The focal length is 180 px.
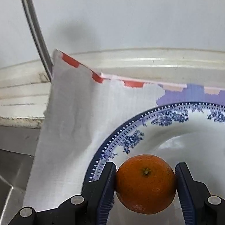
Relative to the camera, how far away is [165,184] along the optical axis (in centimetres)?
9.4

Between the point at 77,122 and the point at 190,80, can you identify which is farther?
the point at 190,80

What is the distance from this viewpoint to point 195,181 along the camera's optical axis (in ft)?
0.279

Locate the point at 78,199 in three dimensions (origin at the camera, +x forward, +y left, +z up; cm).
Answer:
(7.8, 1.8, -4.1)

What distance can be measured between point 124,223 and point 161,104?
0.461 feet

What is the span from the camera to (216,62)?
20.1 centimetres

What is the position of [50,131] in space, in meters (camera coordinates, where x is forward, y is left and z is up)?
(0.157, 0.058, -0.016)

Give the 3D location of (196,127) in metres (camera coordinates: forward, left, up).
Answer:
(0.180, -0.092, -0.016)

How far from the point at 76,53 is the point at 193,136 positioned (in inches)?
7.74

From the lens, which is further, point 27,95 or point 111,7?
point 27,95

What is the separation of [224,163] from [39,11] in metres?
0.301

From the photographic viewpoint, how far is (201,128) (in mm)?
177

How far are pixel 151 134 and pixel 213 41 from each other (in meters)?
0.143

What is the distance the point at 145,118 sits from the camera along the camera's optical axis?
19.7cm

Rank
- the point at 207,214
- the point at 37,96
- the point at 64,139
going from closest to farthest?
the point at 207,214
the point at 64,139
the point at 37,96

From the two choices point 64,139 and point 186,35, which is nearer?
point 64,139

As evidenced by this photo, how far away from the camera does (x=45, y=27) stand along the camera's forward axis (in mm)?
230

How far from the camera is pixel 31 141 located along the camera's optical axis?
248mm

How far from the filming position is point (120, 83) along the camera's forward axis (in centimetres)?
22.5

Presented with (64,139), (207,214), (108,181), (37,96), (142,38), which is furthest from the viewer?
(37,96)

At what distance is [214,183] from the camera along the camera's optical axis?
0.435ft

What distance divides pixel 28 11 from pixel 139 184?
0.514ft

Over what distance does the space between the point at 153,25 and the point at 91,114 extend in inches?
5.20
